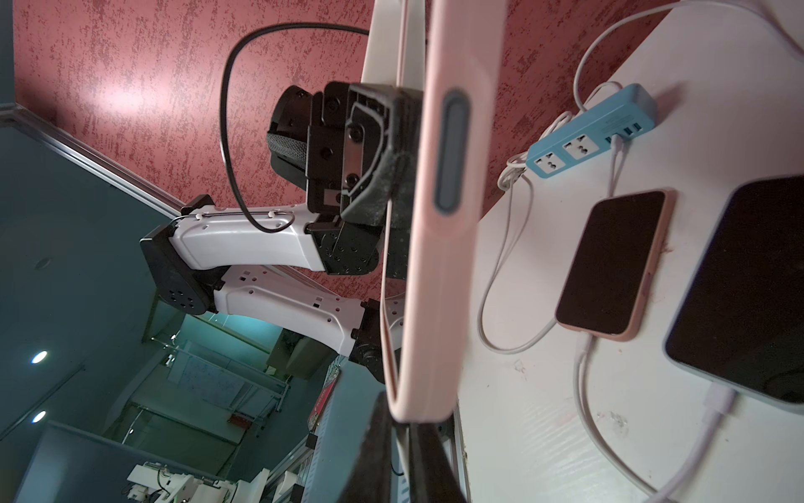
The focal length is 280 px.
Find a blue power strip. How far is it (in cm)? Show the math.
Location: (624, 116)
Edge pixels: (579, 115), (602, 152)
Apparent span = sqrt((602 - 579)^2 + (152 - 115)^2) = 44 px
Actual span ≈ 5.6 cm
Distance = focal length * actual span / apparent span = 280 * 5.6 / 44 = 35.6 cm
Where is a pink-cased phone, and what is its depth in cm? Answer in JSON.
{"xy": [467, 23], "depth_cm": 4.5}
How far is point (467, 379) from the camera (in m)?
0.391
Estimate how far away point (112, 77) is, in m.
0.571
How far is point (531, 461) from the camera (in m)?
0.263
